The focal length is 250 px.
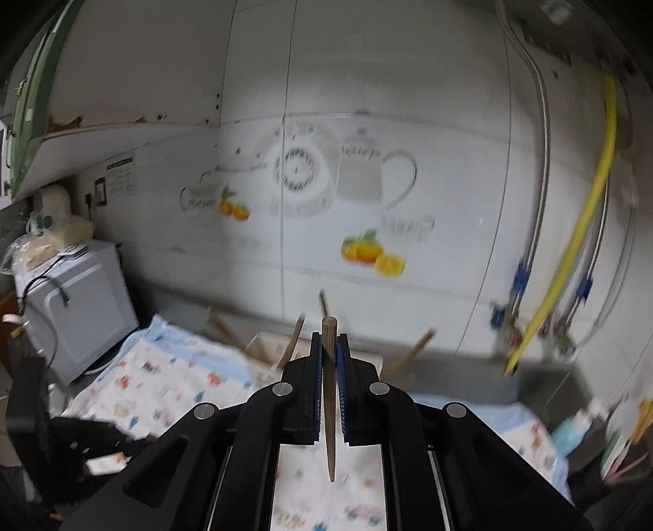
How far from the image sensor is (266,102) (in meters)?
0.310

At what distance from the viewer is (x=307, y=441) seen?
2.54 inches

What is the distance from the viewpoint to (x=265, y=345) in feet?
1.261

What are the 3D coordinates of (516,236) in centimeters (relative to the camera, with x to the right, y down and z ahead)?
(28.4, -6.1, 29.1)

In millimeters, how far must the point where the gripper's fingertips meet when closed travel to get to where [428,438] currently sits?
74

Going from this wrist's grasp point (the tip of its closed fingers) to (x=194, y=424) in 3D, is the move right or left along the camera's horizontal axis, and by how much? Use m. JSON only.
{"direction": "left", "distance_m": 0.040}

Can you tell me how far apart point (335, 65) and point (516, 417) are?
0.684 m

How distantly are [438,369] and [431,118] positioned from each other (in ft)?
1.326

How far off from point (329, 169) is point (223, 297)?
13.23 inches

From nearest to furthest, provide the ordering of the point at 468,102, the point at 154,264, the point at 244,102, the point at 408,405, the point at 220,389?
the point at 408,405
the point at 468,102
the point at 244,102
the point at 220,389
the point at 154,264

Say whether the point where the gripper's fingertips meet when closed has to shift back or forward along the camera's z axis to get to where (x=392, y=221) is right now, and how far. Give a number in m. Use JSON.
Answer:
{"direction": "forward", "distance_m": 0.213}

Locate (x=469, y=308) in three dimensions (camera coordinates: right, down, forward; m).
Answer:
(0.235, 0.050, 0.359)

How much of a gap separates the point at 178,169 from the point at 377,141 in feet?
1.227

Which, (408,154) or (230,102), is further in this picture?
(230,102)

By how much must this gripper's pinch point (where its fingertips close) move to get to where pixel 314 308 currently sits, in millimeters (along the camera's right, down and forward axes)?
(-20, 17, 312)

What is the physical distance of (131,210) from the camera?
481 millimetres

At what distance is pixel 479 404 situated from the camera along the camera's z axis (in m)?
0.400

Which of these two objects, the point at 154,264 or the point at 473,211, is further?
the point at 154,264

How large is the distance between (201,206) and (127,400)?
425 millimetres

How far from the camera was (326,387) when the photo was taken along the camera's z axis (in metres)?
0.115

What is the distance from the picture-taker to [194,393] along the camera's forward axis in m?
0.405

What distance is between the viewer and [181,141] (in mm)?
371

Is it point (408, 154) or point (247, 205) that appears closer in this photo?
point (408, 154)

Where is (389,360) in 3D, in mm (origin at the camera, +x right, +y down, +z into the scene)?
(111, 146, 416)

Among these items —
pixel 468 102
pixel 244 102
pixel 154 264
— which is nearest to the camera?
pixel 468 102

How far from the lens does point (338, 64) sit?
0.261 m

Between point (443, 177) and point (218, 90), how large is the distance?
0.383m
